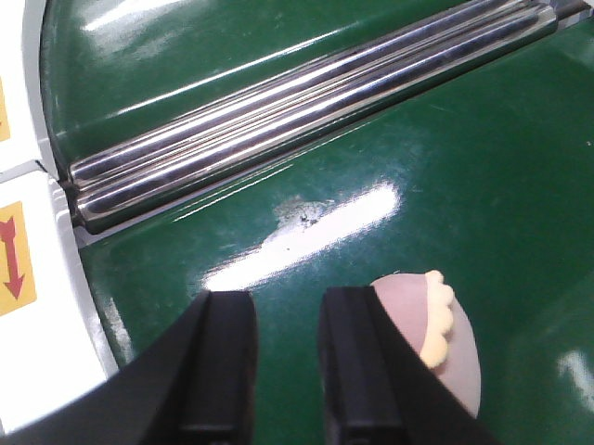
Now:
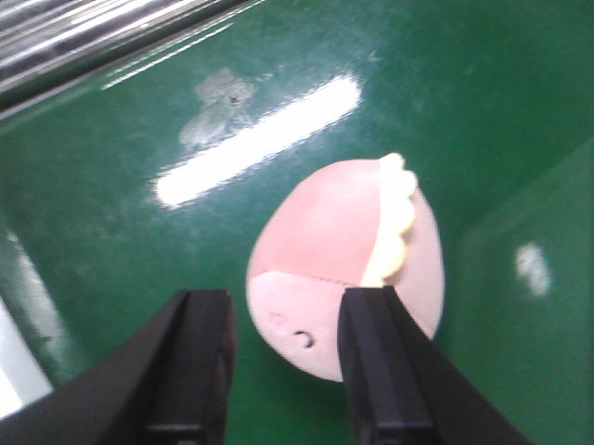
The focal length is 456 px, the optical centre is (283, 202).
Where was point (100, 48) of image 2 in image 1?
[201, 176]
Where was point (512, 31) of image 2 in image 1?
[529, 171]
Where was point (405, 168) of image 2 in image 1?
[444, 282]
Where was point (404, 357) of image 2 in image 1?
on the gripper
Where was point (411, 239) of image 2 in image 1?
[451, 339]
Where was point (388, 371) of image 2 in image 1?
on the gripper
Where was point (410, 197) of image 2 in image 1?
[449, 306]
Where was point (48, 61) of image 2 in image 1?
[161, 186]
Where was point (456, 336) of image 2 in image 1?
[494, 428]
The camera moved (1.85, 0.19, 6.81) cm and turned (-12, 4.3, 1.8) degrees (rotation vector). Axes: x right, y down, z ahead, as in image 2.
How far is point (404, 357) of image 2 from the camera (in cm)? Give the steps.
In image 1: it moves with the camera, so can't triangulate
Estimated depth ≈ 8.4 cm
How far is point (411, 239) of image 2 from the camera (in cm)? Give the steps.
In image 1: (451, 339)
Lens distortion: small
Without the rotation = (451, 339) rotated by (12, -4.3, -1.8) degrees = (410, 233)
Disparity in y = 233 - 239 = -6 px, too small to triangulate
Estimated depth ≈ 16.8 cm
